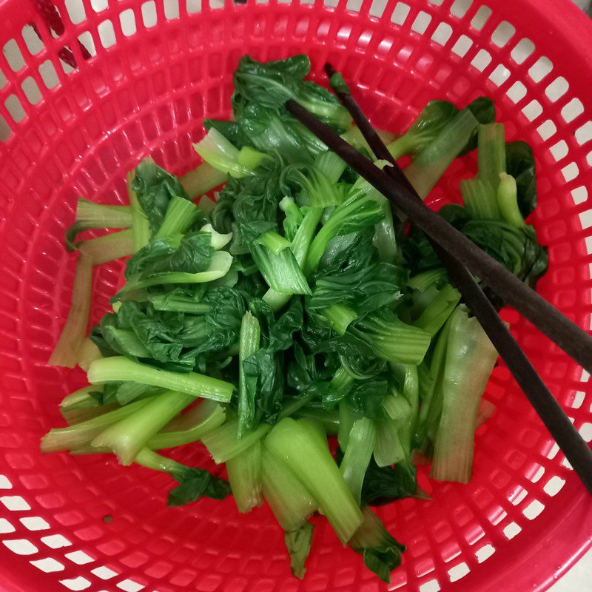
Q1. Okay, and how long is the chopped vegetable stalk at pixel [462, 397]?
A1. 0.055 m.

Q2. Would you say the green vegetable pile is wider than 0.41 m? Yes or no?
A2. No.

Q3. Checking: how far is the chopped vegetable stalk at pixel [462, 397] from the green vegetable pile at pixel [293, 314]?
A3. 0.063 m.

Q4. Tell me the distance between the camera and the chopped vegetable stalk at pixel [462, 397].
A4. 0.262 m.

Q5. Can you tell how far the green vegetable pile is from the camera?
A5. 0.266 m.

